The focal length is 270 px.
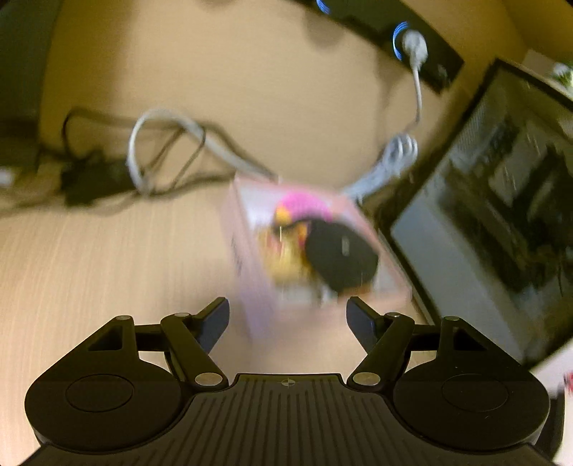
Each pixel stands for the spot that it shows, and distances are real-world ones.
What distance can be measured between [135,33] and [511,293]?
0.581 m

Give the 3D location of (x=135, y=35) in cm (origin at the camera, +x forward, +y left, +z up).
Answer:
(21.2, 18.2, 23.8)

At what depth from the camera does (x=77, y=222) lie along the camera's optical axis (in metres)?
0.240

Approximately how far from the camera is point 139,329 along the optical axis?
8.3cm

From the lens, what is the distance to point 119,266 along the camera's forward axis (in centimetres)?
23.5

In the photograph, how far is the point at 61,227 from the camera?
0.223 metres

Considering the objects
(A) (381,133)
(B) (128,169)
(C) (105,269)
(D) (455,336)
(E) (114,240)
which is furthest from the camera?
(A) (381,133)

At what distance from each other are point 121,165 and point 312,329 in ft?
1.039

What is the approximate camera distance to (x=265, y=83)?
313 millimetres

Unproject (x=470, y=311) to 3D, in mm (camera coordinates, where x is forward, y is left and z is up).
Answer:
(308, -262, -110)

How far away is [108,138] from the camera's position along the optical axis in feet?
0.958

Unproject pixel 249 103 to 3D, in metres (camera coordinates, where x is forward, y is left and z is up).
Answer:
(0.328, 0.052, 0.177)

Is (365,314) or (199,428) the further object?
(365,314)

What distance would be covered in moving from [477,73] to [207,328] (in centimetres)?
58.0

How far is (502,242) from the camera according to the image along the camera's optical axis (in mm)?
288

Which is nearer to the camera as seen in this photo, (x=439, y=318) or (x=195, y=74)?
(x=195, y=74)

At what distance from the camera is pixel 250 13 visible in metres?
0.238

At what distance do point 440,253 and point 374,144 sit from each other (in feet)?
0.698

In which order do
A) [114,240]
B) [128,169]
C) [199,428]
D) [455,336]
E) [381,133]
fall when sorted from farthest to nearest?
1. [381,133]
2. [128,169]
3. [114,240]
4. [455,336]
5. [199,428]

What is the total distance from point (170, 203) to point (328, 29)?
31.6 centimetres

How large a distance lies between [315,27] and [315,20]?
11 millimetres

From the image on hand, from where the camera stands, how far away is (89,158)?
0.279 m

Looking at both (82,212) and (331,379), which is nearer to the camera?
(331,379)
